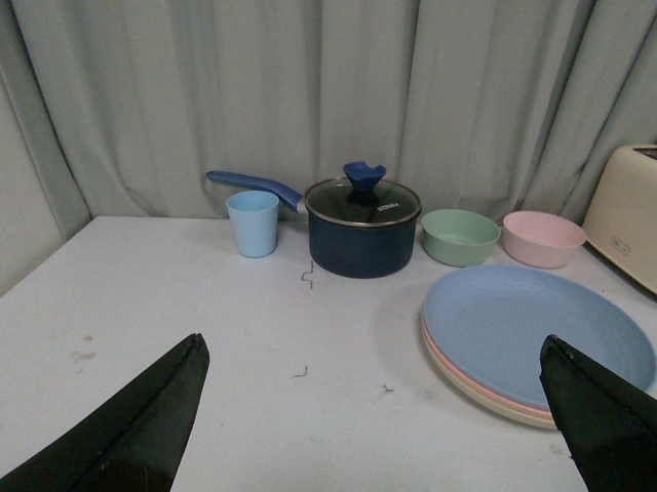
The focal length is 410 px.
Query: How much approach distance remains between the fingertips and the blue plate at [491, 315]?
A) 520 millimetres B) 317 millimetres
Result: B)
Query: For alignment with the blue plate, would you move the gripper left or right?
A) right B) left
Result: A)
